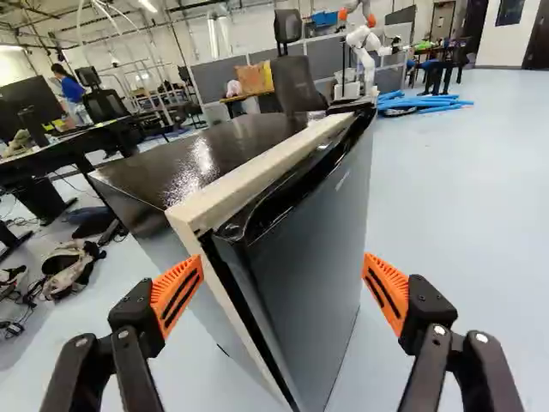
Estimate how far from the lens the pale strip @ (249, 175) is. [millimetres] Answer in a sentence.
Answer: Along the camera's viewing axis, the pale strip @ (249, 175) is 254 mm out.
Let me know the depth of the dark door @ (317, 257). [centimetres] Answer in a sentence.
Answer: Seen from the camera, the dark door @ (317, 257) lies at a depth of 34.7 cm.
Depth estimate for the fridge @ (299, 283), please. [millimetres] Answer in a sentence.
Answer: In this image, the depth of the fridge @ (299, 283) is roughly 313 mm.
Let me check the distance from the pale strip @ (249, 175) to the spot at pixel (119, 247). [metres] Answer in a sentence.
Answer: The segment joining the pale strip @ (249, 175) and the spot at pixel (119, 247) has a length of 1.818 m.
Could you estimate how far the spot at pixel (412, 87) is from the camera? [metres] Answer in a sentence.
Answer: The distance from the camera to the spot at pixel (412, 87) is 4.358 m.
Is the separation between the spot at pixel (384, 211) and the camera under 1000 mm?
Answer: no
